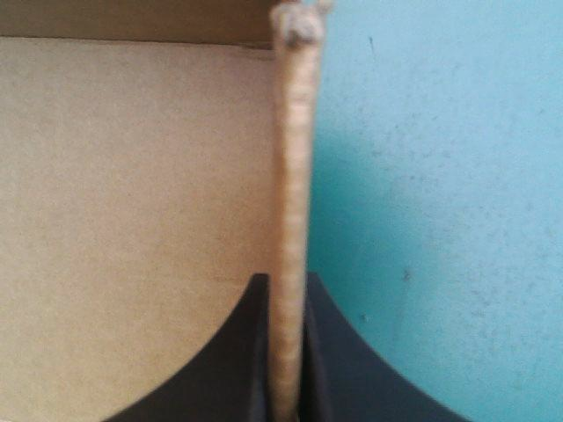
<question>What distance separates point <315, 367> from the camera, in centimeters? Leave out the unit.</question>
<answer>7.6</answer>
<question>Can you tell if point <517, 205> is closer to the camera than point <332, 396>?</question>
<answer>no</answer>
<question>Could you check if point <460, 389> is closer to the camera than 20 centimetres?</question>
<answer>no</answer>
<question>How far does the camera sit from point <231, 301>, in centimeters? Leave out the unit.</question>
<answer>17.6</answer>
<question>Please identify which of point <171, 263> and point <239, 410> is nearest the camera.</question>
<answer>point <239, 410></answer>
